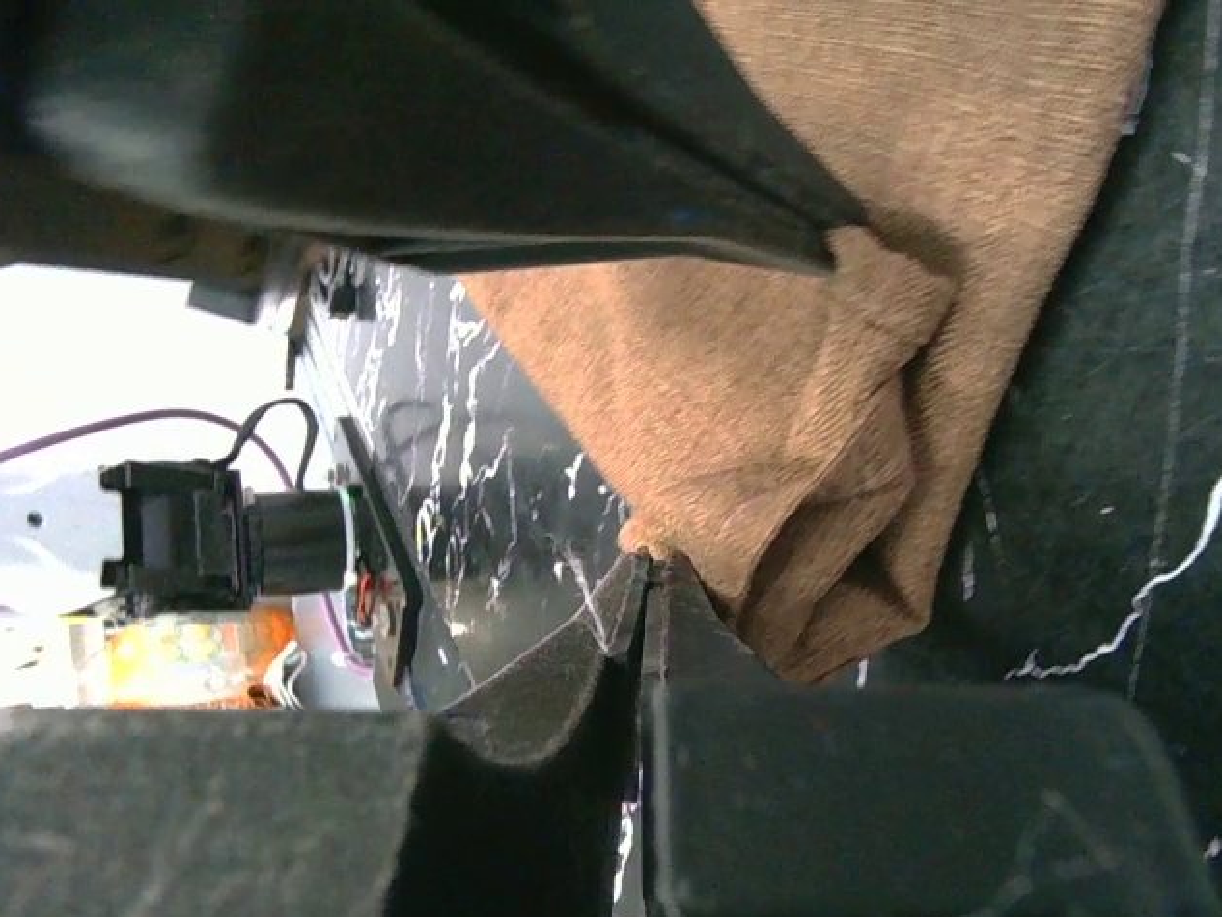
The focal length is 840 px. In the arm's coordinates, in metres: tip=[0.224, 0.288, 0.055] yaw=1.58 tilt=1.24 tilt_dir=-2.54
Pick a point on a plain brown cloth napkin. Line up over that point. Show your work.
Plain brown cloth napkin: pixel (771, 400)
Spot straight below the gripper: (819, 559)
Offset right in the image ≈ 0.009 m (measured in the arm's xy plane; from this camera angle, the point appears left of the landing spot)
Offset up in the image ≈ 0.031 m
Image right, in the arm's axes = (cos(yaw), sin(yaw)) = (cos(1.58), sin(1.58)) = (-0.009, 1.000)
Image up, in the arm's axes = (-sin(yaw), cos(yaw)) = (-1.000, -0.009)
Move = offset right × image right + offset up × image up = 0.009 × (-0.009, 1.000) + 0.031 × (-1.000, -0.009) = (-0.031, 0.009) m
Goal = tip + move = (0.224, 0.288) + (-0.031, 0.009) = (0.193, 0.297) m
Length of the move = √((-0.031)² + 0.009²) = 0.032 m
Lined up to begin with (within 0.02 m)? 0.032 ≥ 0.02, so no
